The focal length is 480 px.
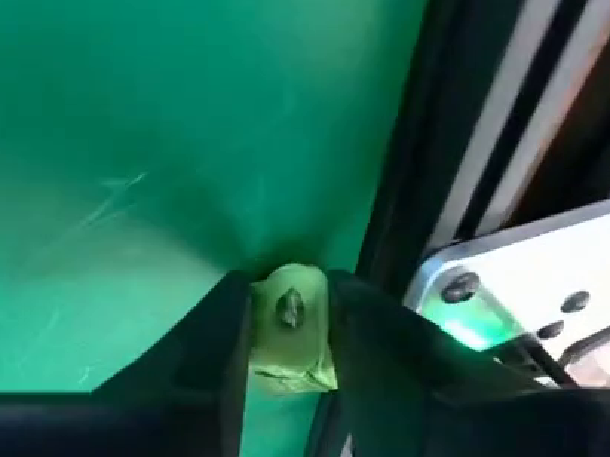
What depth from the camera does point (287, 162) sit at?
98 millimetres

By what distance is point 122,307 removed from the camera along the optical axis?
0.349ft

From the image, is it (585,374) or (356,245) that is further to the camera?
(585,374)

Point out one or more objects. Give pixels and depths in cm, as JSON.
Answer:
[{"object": "metal bracket", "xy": [566, 284], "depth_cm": 14.1}, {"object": "black rail", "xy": [450, 143], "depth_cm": 9.8}]

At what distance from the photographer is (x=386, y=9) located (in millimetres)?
87

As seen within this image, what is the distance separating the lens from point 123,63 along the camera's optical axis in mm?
72

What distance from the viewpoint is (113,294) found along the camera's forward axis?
102 millimetres

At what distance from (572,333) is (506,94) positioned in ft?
0.349

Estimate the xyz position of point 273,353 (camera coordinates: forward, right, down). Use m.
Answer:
(0.105, -0.007, 0.027)

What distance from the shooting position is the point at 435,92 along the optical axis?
9.8cm

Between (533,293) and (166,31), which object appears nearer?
(166,31)

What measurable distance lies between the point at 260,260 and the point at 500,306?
67 millimetres

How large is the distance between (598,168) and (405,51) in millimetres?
69

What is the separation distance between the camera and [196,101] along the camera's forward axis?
0.082 meters

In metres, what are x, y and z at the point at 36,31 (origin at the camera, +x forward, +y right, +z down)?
(0.064, -0.039, -0.028)

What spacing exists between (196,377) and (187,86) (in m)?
0.047

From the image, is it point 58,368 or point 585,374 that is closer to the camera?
point 58,368

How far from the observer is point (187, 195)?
9.4 cm
